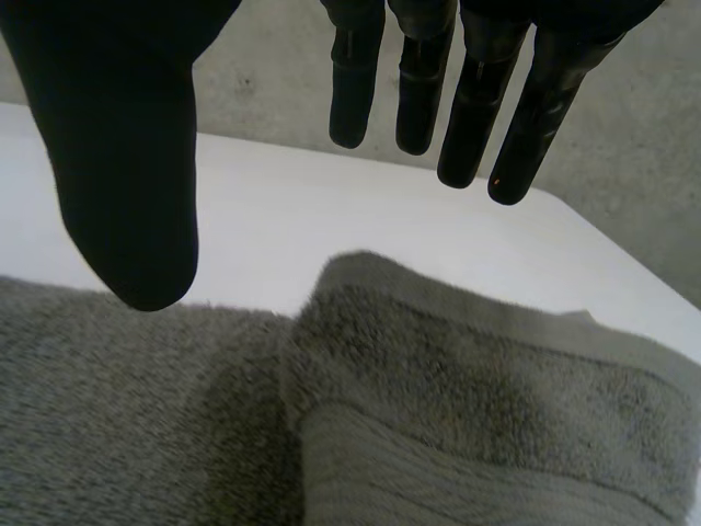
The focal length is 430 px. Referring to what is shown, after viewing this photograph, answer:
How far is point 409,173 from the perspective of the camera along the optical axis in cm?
58.4

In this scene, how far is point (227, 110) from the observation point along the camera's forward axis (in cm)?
59.8

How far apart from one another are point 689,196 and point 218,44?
69.2 cm

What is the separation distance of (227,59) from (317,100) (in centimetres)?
12.9

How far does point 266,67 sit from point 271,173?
17.9 cm

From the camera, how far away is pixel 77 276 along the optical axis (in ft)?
0.830

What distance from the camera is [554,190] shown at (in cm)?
62.3

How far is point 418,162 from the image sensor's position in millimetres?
618

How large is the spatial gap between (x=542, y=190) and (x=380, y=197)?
0.958 feet

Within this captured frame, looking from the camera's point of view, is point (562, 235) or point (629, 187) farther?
point (629, 187)

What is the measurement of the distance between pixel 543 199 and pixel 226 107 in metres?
0.446

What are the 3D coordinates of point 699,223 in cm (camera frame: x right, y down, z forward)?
(52.3, -5.4, 63.3)

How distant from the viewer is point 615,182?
0.615 meters

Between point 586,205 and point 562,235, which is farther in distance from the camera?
point 586,205

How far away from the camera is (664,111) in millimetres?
570

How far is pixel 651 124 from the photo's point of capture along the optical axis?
0.578 meters

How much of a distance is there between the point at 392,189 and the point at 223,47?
297 millimetres

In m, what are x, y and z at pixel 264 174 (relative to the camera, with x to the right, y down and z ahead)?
(-0.091, -0.094, 0.481)

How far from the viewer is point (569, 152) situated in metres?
0.600

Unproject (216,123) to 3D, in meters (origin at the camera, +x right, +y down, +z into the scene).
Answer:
(-0.184, -0.192, 0.607)
